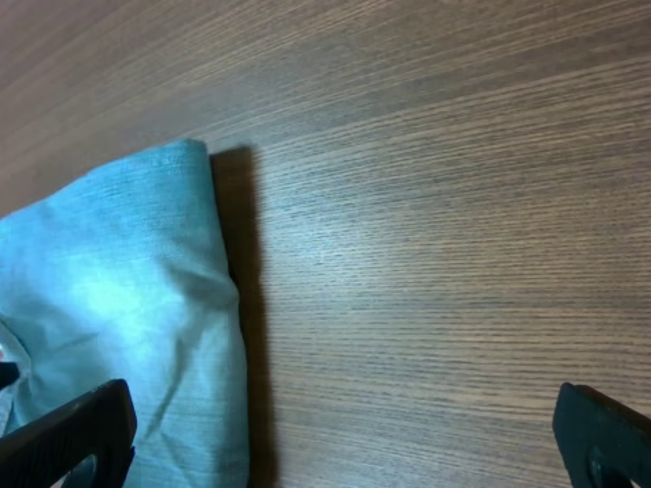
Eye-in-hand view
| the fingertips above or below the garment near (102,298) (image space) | Below. |
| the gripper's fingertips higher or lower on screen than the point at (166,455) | Higher. |
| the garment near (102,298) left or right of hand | Left. |
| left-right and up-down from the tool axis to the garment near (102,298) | Left 16.7 cm, then down 8.2 cm. |
